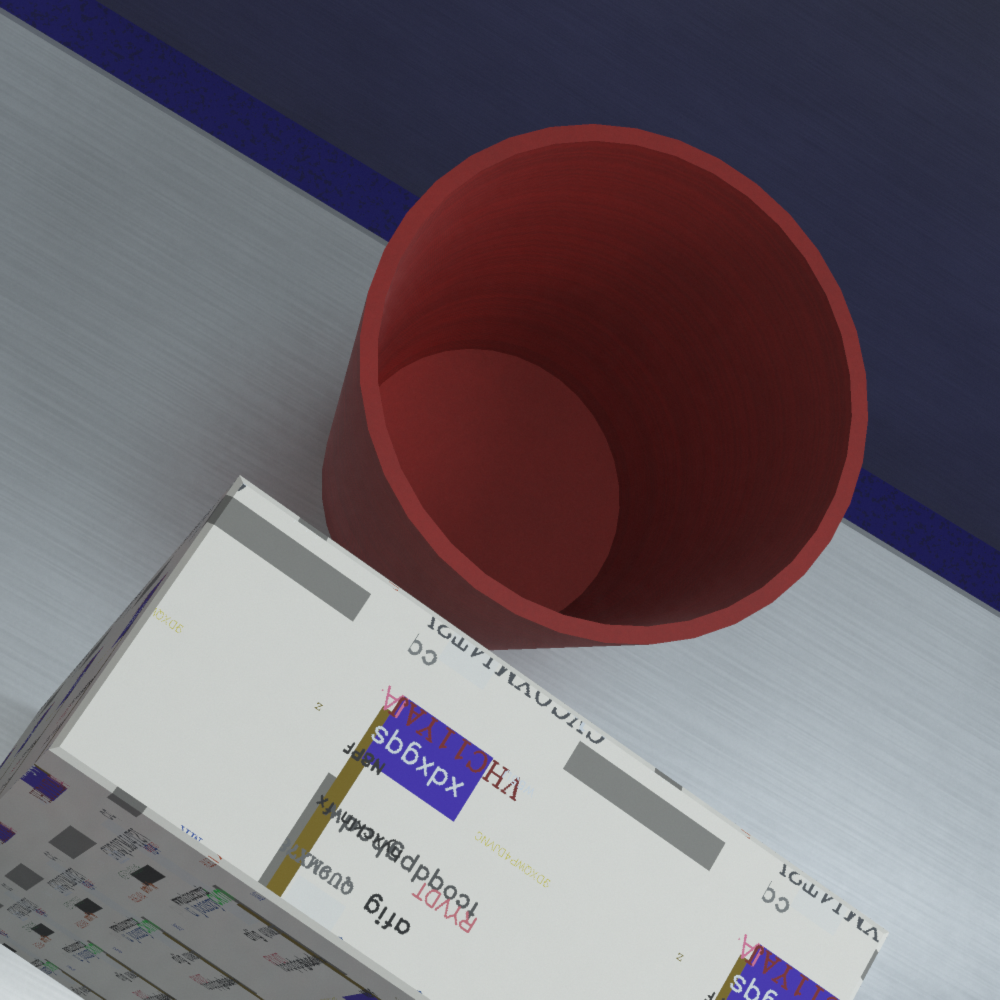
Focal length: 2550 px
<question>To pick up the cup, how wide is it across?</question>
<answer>3.5 inches</answer>
